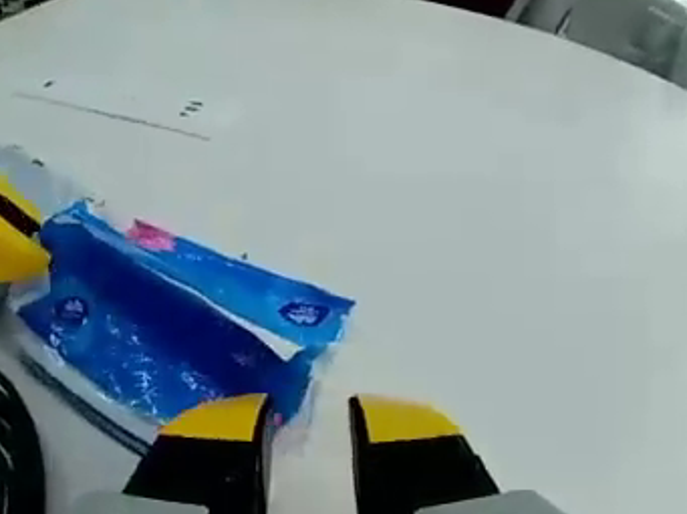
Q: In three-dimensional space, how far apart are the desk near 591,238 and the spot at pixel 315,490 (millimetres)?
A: 250mm.
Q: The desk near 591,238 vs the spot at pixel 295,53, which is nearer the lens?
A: The desk near 591,238.
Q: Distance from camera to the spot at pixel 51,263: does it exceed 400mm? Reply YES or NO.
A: NO.
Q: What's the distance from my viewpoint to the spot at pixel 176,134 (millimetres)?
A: 313mm.
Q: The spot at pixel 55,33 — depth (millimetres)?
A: 508mm.
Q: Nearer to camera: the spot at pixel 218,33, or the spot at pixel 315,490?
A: The spot at pixel 315,490.
